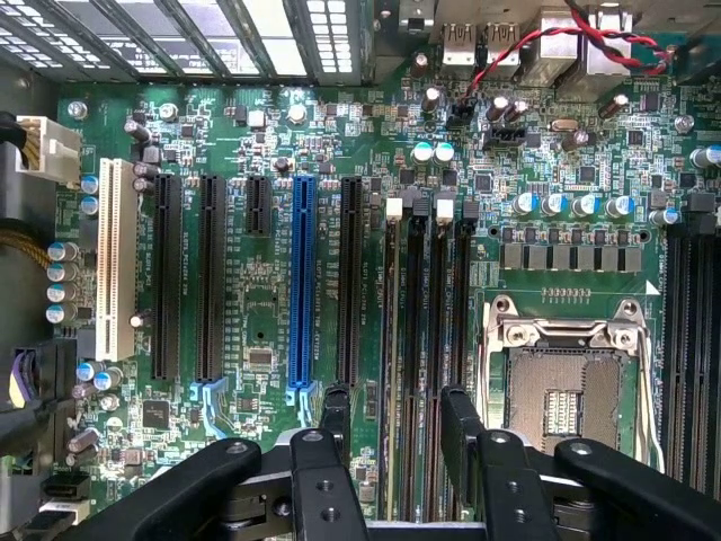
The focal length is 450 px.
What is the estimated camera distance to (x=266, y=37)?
0.538 ft

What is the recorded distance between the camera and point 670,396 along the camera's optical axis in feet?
0.64

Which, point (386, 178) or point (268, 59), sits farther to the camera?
point (386, 178)

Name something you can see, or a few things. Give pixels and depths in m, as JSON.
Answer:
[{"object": "processor socket", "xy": [563, 383], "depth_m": 0.195}]

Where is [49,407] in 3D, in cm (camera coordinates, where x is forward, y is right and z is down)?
(18.1, -12.9, 5.5)

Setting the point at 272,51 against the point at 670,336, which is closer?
the point at 272,51

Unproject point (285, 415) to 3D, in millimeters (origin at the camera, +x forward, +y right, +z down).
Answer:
(201, -34, 63)

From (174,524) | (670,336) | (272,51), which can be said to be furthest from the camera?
(670,336)

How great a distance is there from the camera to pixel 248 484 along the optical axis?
101 mm

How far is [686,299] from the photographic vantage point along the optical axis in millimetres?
194

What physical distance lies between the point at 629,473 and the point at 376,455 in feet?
0.40

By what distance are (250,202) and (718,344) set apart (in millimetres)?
215

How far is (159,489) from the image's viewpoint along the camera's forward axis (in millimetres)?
90

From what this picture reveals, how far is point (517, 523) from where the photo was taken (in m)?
0.07

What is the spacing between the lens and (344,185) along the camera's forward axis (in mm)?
190

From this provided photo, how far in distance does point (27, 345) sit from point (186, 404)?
69 millimetres

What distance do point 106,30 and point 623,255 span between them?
0.734 feet

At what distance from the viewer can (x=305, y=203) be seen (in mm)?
192
